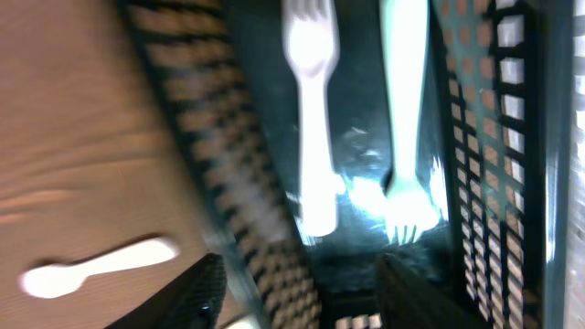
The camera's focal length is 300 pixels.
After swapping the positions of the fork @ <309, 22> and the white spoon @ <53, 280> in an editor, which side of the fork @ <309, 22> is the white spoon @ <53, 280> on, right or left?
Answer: right
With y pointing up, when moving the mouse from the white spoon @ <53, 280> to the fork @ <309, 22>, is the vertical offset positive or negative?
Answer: positive
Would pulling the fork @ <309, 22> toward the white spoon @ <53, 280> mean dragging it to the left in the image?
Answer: yes
